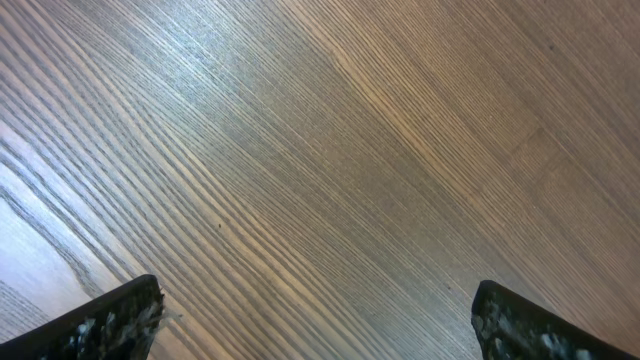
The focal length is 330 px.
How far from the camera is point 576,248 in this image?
28.6 centimetres

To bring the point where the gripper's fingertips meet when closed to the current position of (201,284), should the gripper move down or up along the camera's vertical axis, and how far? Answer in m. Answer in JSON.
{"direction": "down", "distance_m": 0.043}

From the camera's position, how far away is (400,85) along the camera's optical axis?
0.256 m

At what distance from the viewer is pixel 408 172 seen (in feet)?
0.850

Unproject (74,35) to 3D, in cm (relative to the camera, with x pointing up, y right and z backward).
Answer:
(9.9, -16.8, -21.9)

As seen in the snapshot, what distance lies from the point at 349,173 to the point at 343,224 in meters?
0.040

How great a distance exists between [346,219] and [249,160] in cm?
8.6

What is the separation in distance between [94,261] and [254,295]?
0.378 feet

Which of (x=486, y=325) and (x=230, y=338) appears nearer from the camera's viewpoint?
(x=486, y=325)

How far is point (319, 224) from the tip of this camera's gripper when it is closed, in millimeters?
154

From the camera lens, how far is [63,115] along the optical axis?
220 millimetres

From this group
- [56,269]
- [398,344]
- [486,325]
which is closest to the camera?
[486,325]

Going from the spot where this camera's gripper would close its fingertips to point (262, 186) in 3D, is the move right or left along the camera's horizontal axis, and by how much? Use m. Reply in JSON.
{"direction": "left", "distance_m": 0.042}

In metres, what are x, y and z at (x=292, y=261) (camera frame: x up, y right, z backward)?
(-0.062, -0.021, -0.248)

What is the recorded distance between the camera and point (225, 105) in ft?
0.774

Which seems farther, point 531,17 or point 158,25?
point 531,17

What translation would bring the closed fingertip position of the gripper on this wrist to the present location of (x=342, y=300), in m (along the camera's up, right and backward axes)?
(-0.060, 0.018, -0.160)

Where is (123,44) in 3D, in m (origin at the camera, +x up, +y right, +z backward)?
(0.095, -0.137, -0.224)

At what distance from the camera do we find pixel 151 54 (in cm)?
22.7

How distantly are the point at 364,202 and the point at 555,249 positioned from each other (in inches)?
7.10

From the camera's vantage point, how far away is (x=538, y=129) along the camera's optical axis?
0.905ft

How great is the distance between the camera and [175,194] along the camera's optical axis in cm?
23.3

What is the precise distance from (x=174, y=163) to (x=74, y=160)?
0.066 metres

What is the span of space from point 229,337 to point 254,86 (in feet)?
0.619

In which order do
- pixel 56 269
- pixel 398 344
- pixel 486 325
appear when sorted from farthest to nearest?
pixel 398 344
pixel 56 269
pixel 486 325

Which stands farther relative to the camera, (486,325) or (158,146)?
(158,146)

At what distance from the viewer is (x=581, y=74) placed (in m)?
0.281
